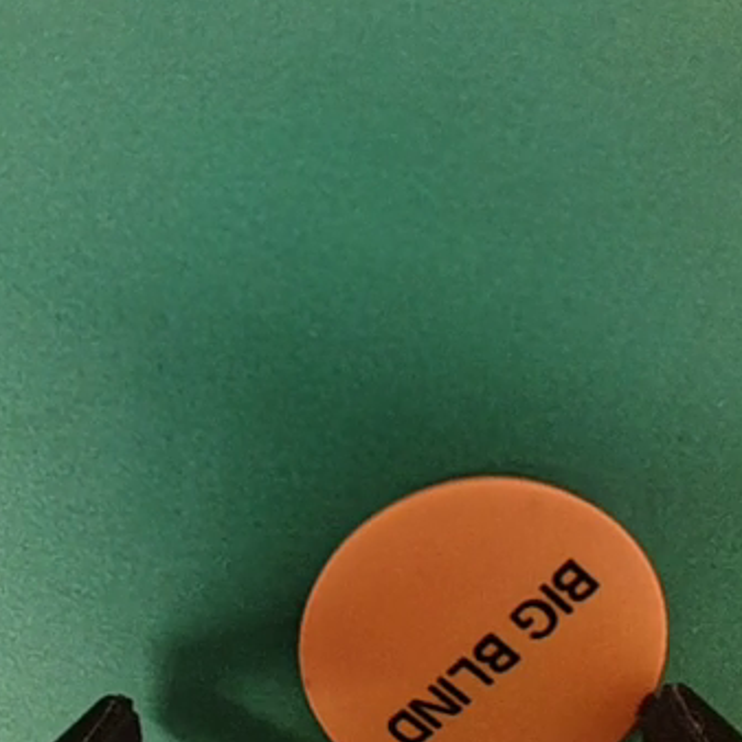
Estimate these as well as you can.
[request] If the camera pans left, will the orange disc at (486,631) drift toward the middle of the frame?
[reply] no
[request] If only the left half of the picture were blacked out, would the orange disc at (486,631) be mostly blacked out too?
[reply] no
